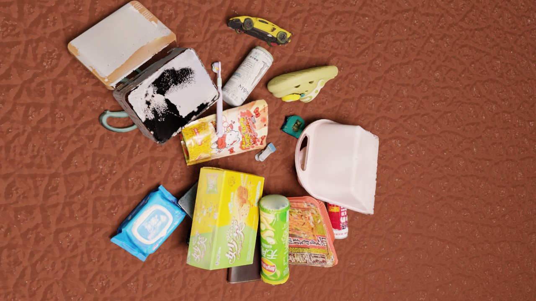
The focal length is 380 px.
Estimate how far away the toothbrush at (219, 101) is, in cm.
84.6
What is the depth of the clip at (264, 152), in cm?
95.4
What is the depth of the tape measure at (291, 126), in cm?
97.2
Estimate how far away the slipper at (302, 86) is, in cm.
94.2
